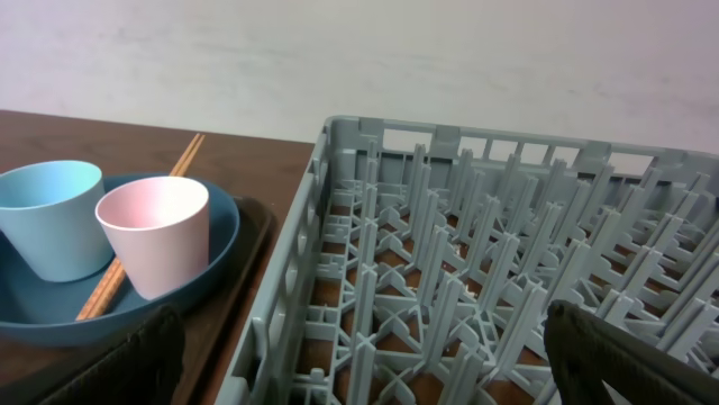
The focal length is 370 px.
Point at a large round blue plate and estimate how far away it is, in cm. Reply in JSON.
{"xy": [41, 304], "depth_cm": 28.5}
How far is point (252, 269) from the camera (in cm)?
34.6
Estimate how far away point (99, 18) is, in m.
0.548
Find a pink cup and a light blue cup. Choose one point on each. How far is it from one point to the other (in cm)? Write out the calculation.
Pink cup: pixel (153, 213), depth ≈ 30.6 cm
Light blue cup: pixel (51, 190), depth ≈ 31.1 cm
Gap across the image ≈ 9.4 cm
Depth gap = 31.1 - 30.6 = 0.5 cm
Straight-line distance = sqrt(gap across the image^2 + depth gap^2) = sqrt(9.4^2 + 0.5^2) = 9.4 cm
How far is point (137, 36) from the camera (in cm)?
55.8
